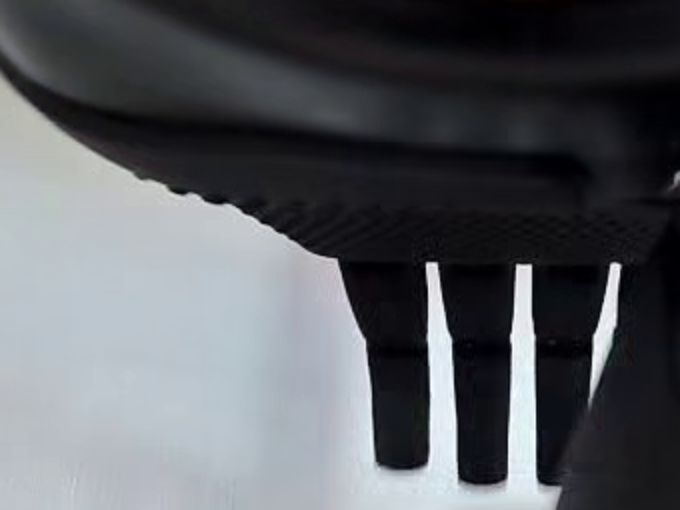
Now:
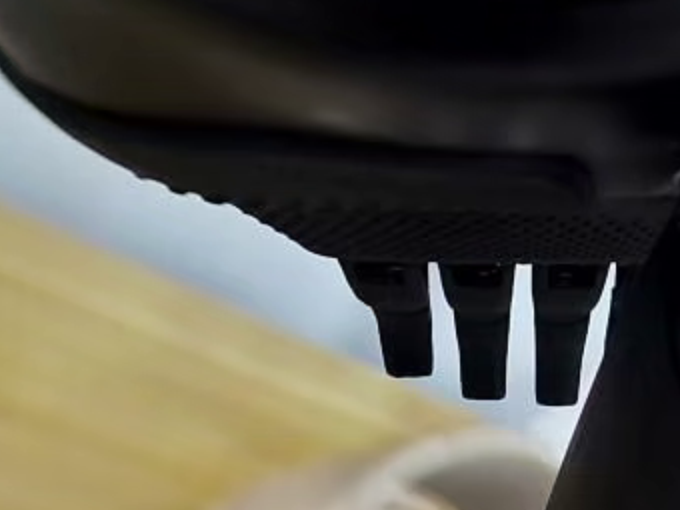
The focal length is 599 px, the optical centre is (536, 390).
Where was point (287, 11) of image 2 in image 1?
on the gripper
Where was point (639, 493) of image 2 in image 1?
on the gripper
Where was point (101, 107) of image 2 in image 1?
on the gripper
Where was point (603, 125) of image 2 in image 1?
on the gripper
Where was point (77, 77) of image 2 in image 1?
on the gripper
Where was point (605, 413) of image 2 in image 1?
on the gripper
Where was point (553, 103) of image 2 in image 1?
on the gripper
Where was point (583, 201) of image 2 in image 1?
on the gripper
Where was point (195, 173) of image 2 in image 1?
on the gripper
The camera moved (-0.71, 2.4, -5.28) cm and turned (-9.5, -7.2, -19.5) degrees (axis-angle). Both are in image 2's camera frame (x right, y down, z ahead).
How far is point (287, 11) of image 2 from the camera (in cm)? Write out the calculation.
In image 1: it moves with the camera, so can't triangulate
Depth by eye ≈ 4.6 cm
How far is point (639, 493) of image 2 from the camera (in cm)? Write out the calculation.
In image 1: it moves with the camera, so can't triangulate
Depth by eye ≈ 6.1 cm
